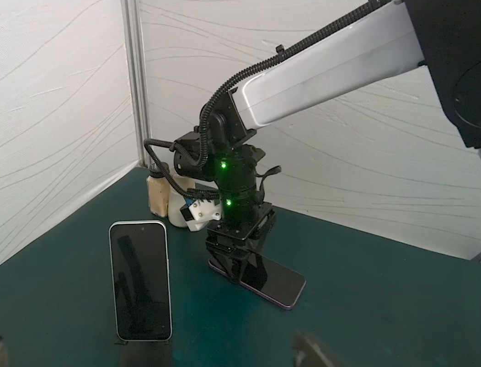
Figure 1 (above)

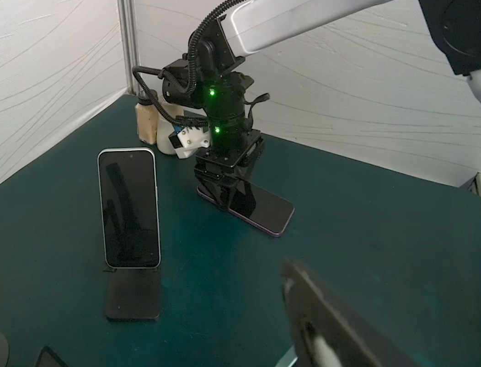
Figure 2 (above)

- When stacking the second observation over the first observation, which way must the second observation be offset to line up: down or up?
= down
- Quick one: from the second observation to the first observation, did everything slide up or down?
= down
